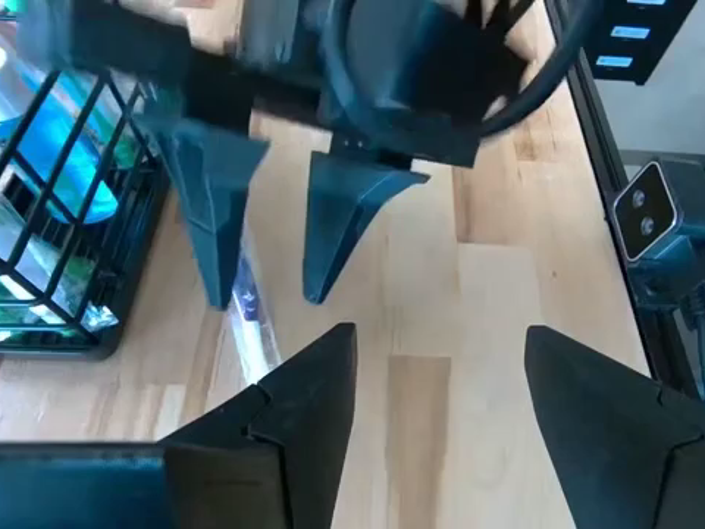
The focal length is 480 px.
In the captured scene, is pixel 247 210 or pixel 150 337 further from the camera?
pixel 247 210

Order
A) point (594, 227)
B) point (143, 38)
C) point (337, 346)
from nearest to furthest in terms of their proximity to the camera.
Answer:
point (337, 346) → point (143, 38) → point (594, 227)

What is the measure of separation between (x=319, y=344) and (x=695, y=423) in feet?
0.203

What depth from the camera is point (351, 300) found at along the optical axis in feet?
0.840

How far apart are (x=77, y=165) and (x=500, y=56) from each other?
0.201m

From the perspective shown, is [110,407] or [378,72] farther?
[110,407]

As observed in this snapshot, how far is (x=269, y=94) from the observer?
182 millimetres

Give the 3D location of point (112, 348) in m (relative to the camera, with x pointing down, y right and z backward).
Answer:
(0.041, -0.114, -0.238)

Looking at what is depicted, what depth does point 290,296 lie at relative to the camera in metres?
0.258

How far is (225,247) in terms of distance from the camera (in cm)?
19.9

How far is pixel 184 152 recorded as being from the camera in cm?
18.6

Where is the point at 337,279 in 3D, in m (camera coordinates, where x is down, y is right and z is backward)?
(0.009, -0.008, -0.263)

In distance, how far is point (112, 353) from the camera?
0.784 ft

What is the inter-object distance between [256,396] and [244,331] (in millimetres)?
178

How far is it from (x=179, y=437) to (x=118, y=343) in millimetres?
204

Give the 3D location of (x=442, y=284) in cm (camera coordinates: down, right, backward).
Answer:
(1.1, 5.0, -26.1)

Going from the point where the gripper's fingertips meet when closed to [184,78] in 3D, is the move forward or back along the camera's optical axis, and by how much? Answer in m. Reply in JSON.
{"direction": "forward", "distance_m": 0.048}

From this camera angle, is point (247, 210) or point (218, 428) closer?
point (218, 428)

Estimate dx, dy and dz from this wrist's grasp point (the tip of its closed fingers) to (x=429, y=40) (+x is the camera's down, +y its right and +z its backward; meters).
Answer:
(-0.086, 0.003, -0.031)

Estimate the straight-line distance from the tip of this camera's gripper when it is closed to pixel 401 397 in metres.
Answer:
0.127

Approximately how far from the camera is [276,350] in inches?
9.50

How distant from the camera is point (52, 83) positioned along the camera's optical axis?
0.199 metres

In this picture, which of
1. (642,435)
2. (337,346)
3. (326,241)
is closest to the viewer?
(642,435)

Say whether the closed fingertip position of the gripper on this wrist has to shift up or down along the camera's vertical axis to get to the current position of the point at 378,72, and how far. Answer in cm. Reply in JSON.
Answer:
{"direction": "up", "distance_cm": 8.1}

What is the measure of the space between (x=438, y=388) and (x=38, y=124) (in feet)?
0.701

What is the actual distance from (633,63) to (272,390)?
730 mm

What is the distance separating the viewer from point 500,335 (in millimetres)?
243
